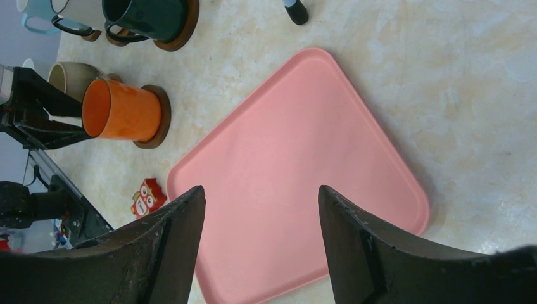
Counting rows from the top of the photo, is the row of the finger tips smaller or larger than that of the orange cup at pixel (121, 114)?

The row number is larger for the finger tips.

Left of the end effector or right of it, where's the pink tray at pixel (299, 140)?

Confirmed: right.

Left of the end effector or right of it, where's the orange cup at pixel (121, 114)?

Confirmed: left.

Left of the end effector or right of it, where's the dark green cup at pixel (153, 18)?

Confirmed: left.

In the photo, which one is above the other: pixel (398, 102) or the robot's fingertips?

Pixel (398, 102) appears above the robot's fingertips in the photo.

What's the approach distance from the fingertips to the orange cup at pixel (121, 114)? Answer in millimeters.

That'd be 209 millimeters.

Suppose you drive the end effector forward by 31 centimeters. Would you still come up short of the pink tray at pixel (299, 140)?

No.

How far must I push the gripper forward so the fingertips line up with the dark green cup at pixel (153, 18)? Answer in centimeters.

Approx. 31.1 centimeters.

